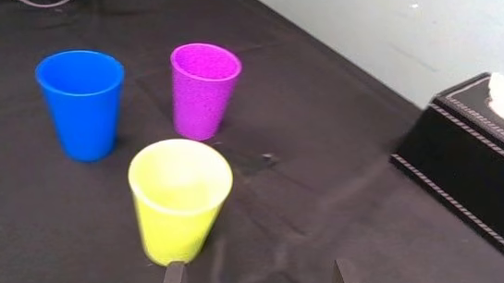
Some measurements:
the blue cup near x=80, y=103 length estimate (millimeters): 93
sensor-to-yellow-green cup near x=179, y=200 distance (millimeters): 280
